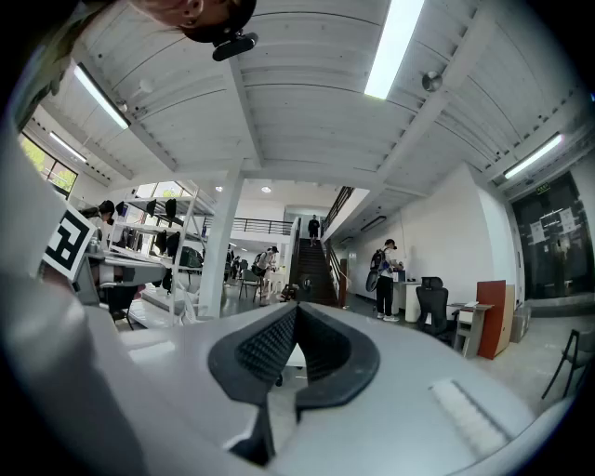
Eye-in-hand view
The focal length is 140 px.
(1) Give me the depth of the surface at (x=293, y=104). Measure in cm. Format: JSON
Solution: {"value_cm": 124.5}
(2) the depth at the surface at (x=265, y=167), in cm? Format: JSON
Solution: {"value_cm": 210.2}
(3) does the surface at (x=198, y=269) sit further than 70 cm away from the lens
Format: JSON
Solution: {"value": true}
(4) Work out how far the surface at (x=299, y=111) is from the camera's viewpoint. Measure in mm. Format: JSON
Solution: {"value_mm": 1323}
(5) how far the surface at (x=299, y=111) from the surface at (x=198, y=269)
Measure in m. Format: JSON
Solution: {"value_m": 2.363}
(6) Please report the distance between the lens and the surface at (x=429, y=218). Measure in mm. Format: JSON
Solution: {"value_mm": 2241}
